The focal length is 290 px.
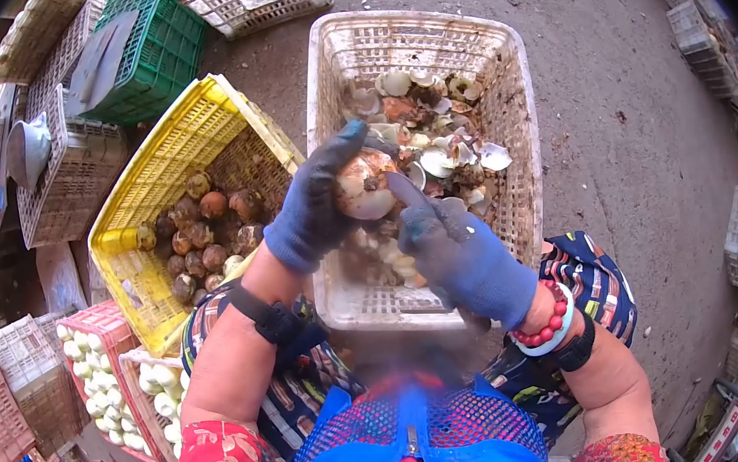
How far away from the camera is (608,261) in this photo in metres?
0.298

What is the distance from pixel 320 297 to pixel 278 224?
201 millimetres

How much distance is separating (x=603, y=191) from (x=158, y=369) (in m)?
1.277

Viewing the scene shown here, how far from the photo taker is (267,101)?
695 mm

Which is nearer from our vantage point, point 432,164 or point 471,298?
point 471,298

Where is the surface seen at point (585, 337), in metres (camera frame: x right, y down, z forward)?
(0.194, 0.086, 0.193)

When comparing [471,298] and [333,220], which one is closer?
[471,298]

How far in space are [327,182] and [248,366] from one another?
0.179 m

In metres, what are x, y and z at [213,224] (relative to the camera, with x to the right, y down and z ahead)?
(-0.408, -0.028, 0.692)

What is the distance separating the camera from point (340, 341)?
0.731 meters

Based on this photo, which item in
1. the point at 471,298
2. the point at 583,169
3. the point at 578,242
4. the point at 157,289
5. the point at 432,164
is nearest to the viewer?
the point at 471,298

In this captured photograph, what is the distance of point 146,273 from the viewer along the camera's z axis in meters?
0.614

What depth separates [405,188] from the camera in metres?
0.243

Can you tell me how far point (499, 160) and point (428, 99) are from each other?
8.96 inches

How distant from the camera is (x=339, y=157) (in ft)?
0.761

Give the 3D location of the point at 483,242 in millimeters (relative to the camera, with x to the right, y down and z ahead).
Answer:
(88, 7, 214)

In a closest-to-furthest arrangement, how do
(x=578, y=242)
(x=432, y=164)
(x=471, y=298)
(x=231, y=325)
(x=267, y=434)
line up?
(x=471, y=298) < (x=231, y=325) < (x=267, y=434) < (x=578, y=242) < (x=432, y=164)

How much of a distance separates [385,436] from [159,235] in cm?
75.6

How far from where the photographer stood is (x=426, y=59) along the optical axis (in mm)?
539

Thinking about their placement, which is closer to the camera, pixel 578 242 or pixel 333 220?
pixel 333 220

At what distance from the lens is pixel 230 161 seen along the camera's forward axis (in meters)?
0.699

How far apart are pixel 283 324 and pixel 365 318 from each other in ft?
0.670

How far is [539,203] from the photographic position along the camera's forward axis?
400mm
